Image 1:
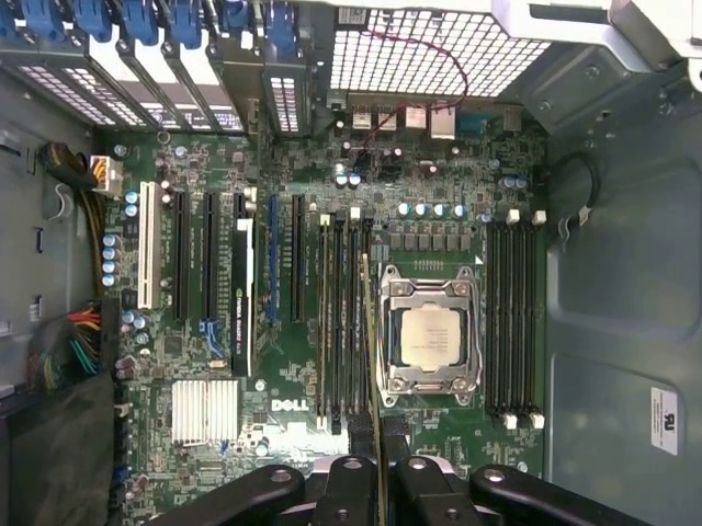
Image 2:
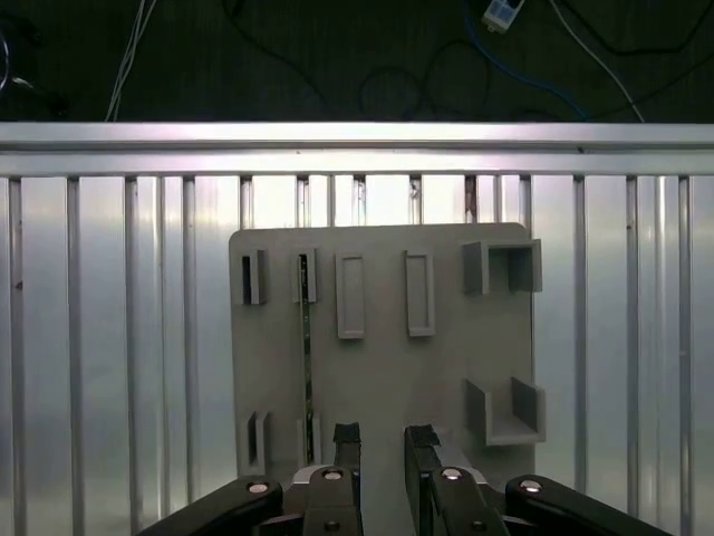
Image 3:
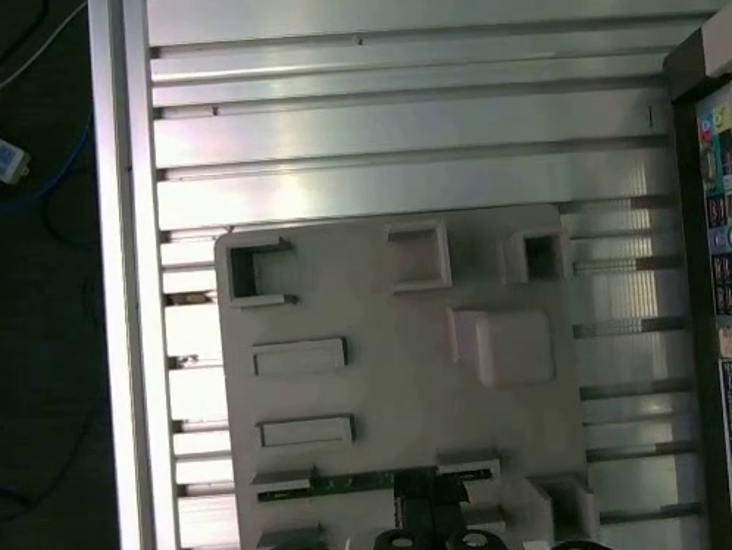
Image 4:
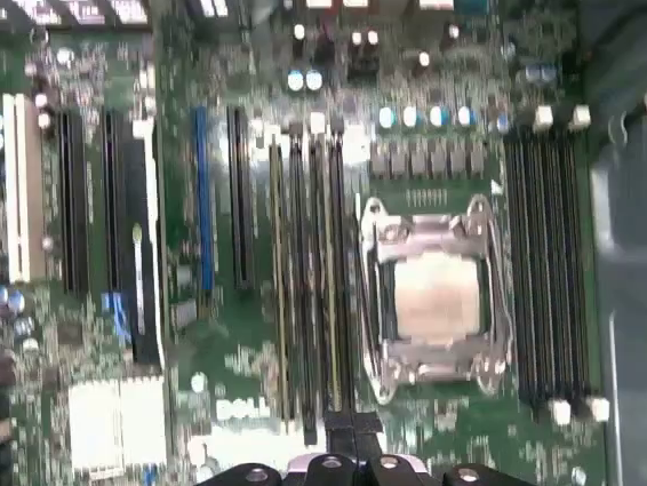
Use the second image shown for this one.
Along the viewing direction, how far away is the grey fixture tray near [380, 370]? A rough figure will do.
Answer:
30cm.
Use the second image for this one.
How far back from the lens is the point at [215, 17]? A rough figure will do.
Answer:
112cm.
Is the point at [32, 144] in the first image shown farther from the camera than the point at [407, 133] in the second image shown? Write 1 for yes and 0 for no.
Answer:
0
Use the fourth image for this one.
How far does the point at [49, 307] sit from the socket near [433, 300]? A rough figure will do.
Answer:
19cm.
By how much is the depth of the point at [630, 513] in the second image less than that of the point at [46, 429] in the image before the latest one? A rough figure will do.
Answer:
87cm.
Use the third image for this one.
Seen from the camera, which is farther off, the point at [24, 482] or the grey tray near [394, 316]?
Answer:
The point at [24, 482].
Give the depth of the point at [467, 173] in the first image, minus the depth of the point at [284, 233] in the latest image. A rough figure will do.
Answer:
10cm.
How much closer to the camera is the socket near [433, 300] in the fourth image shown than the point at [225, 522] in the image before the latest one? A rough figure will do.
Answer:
13cm.
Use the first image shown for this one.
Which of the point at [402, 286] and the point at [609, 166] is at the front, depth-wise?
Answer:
The point at [609, 166].
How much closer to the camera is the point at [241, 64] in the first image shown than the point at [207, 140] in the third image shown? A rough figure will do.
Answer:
17cm.
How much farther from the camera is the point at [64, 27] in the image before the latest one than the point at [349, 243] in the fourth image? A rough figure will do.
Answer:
101cm.
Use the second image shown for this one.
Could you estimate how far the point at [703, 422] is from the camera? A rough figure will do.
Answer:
32cm.
